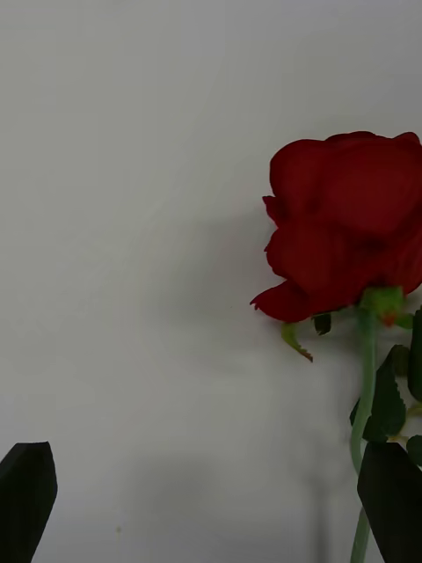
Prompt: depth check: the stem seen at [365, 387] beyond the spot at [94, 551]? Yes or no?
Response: no

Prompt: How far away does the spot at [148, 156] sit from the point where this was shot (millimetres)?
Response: 180

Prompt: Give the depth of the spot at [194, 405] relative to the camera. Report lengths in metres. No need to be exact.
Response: 0.17

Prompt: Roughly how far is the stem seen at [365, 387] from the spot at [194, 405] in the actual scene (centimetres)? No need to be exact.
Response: 8

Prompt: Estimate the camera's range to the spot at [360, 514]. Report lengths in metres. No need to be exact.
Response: 0.16

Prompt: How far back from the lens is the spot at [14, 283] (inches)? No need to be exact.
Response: 7

